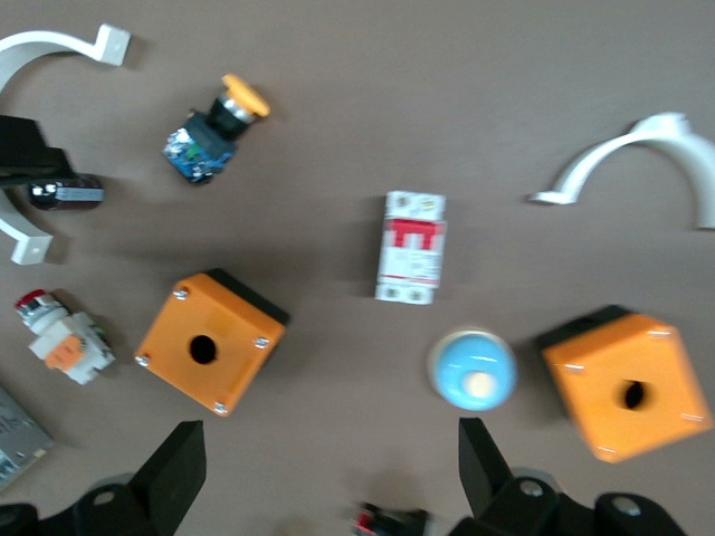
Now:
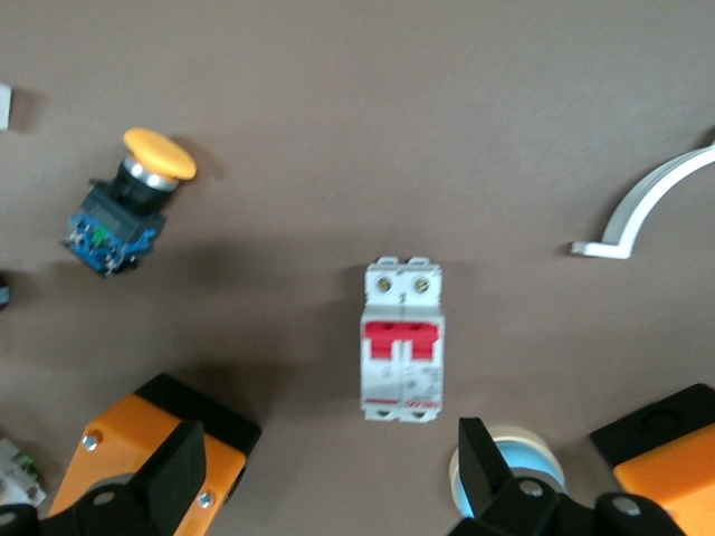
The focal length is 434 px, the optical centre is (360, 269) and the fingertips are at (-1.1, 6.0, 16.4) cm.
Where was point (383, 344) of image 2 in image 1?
[400, 235]
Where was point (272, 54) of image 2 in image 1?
[332, 34]
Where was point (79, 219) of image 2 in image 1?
[180, 136]
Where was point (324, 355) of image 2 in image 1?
[347, 262]
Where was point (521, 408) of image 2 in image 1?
[487, 315]
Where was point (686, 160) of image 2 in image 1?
[615, 139]
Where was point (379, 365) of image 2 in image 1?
[394, 251]
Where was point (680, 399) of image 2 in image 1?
[597, 313]
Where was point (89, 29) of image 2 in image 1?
out of view
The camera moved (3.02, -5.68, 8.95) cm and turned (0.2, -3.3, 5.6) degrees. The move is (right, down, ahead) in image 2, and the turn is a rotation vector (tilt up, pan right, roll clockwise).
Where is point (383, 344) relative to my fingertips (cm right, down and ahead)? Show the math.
Match in image 1: (400, 235)
Lens distortion: small
With the camera's turn undone = (400, 235) rotated by (-0.2, 3.3, -5.6) degrees = (422, 231)
Shift in y = 231 - 344 = -113 px
Pixels from centre = 231 - 269 = -38 px
Depth = (focal length * move down - pixels from centre * move ahead) / shift = (434 * (-5.68) - (-38) * 8.95) / (-113) = (-2465.12 - (-340.1)) / (-113) = -2125.02 / (-113) = 18.8 cm
Right of the camera = (x - centre x) * depth / focal length = (383 - 360) * 18.8 / 434 = 1.0 cm
Down from the camera = (y - centre y) * depth / focal length = (344 - 269) * 18.8 / 434 = 3.2 cm
From the fingertips = (right, down, depth) - fingertips = (1.0, 3.2, 18.8) - (-1.1, 6.0, 16.4) = (2.1, -2.8, 2.4) cm
Between the fingers? no
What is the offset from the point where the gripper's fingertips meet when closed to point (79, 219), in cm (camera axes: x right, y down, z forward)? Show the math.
Match in image 1: (180, 136)
Lens distortion: small
With the camera's turn undone = (180, 136) rotated by (-0.2, 3.3, -5.6) degrees = (197, 157)
Shift in x = 197 - 79 = 118 px
Pixels from centre = 197 - 360 = -163 px
Depth = (focal length * move right - pixels from centre * move ahead) / shift = (434 * 3.02 - (-163) * 8.95) / 118 = (1310.68 - (-1458.85)) / 118 = 2769.53 / 118 = 23.5 cm
Right of the camera ≈ -15.4 cm
Down from the camera ≈ -2.8 cm
From the fingertips = (right, down, depth) - fingertips = (-15.4, -2.8, 23.5) - (-1.1, 6.0, 16.4) = (-14.3, -8.8, 7.1) cm
Between the fingers? no
